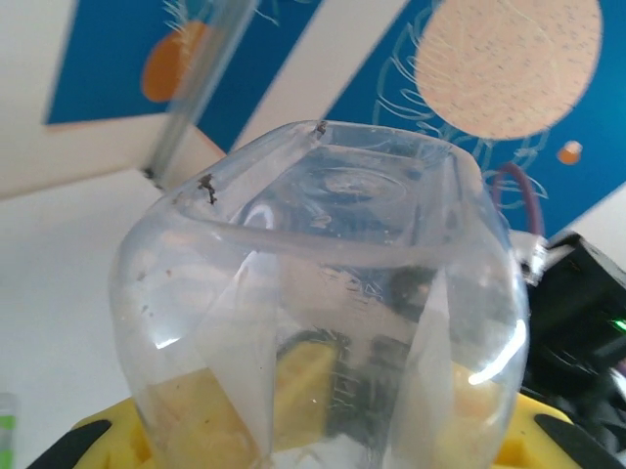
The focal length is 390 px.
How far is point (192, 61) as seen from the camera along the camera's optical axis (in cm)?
69.5

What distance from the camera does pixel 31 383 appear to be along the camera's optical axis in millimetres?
436

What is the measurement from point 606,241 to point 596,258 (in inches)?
18.52

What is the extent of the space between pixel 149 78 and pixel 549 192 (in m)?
0.67

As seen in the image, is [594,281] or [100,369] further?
[100,369]

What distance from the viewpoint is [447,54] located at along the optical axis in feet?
1.89

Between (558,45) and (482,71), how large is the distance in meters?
0.10

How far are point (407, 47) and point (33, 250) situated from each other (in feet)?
2.07

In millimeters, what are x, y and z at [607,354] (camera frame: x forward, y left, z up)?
(220, -170, -70)

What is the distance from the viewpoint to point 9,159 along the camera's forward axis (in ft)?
1.75

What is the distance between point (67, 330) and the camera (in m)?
0.50

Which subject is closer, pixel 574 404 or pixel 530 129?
pixel 574 404

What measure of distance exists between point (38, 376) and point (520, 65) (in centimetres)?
75.0

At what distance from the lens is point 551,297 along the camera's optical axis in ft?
0.72

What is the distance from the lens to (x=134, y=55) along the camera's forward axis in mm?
577

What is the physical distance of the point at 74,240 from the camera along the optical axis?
590 mm

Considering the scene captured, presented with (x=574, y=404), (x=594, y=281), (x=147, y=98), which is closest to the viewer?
(x=594, y=281)

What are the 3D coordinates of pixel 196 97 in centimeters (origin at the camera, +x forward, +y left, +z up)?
(74.7, 22.9, 26.7)

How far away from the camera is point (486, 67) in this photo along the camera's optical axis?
56.4 centimetres

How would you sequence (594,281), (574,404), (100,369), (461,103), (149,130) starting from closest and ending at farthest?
(594,281) < (574,404) < (100,369) < (461,103) < (149,130)

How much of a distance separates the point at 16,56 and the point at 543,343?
0.59 m

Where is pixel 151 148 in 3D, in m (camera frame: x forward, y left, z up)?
(0.795, 0.338, 0.179)
